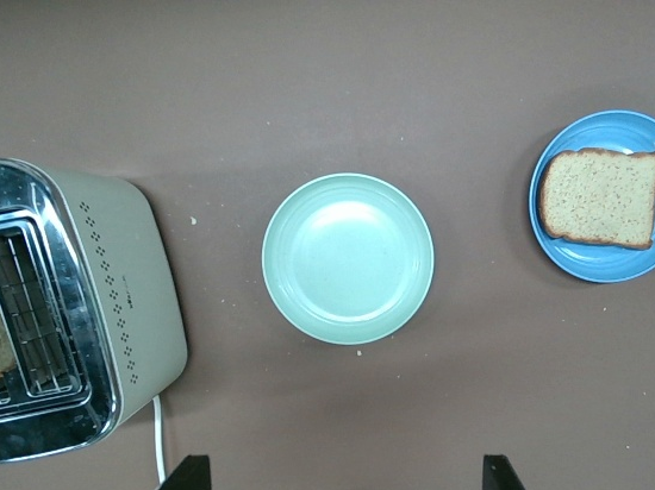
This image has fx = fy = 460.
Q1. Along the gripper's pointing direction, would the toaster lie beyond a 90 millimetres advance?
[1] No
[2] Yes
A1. [2]

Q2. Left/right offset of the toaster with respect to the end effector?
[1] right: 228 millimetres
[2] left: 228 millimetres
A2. [2]

